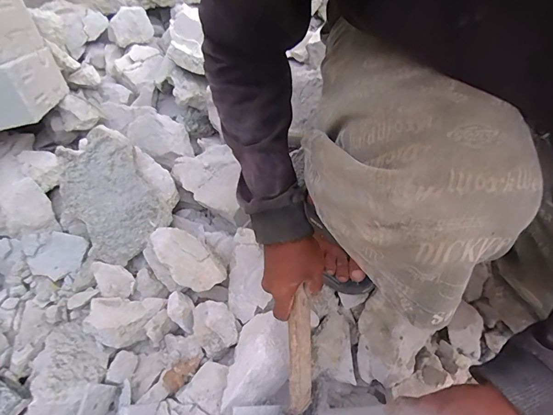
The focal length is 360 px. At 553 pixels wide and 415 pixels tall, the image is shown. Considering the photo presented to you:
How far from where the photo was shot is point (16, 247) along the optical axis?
2.097ft

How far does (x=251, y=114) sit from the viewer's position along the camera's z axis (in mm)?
387

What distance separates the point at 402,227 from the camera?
200mm

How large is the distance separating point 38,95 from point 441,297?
0.765 m

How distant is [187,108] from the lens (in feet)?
2.634

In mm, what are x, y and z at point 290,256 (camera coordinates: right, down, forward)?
(16, 57, 417)

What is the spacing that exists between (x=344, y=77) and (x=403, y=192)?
4.89 inches

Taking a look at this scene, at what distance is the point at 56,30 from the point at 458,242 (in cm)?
92.4

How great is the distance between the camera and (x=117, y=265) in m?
0.617

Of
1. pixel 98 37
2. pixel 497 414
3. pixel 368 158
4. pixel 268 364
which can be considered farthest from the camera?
pixel 98 37

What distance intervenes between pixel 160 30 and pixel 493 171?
1.027 metres

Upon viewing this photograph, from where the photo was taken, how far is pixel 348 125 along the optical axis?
0.256m

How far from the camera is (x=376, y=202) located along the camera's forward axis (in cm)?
21.1

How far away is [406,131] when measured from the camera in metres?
0.202

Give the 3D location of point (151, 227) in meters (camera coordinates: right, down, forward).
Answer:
(-0.219, 0.034, 0.635)

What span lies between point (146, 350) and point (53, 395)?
0.454ft

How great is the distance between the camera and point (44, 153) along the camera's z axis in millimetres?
741

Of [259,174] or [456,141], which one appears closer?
[456,141]

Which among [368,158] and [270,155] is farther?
[270,155]

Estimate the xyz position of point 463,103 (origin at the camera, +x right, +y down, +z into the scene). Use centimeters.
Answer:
(10.1, -5.6, 19.6)

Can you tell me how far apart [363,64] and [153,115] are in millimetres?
569

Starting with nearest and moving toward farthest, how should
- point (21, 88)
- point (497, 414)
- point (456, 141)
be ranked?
1. point (456, 141)
2. point (497, 414)
3. point (21, 88)

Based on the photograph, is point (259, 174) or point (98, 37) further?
point (98, 37)
